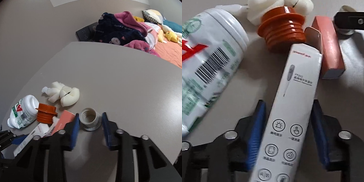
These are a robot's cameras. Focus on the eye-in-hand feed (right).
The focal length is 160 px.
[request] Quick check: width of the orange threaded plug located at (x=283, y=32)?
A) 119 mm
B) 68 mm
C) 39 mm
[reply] C
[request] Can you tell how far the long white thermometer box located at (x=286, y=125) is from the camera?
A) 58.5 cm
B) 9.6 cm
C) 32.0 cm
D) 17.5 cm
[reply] B
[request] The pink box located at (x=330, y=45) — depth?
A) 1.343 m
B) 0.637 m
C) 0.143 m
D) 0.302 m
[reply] C
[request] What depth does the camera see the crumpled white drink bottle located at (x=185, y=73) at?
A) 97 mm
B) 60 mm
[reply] A
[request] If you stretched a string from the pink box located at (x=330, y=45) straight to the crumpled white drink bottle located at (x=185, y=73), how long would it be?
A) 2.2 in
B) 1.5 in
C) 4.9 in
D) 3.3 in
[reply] C
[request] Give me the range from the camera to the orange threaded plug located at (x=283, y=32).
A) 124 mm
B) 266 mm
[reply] A
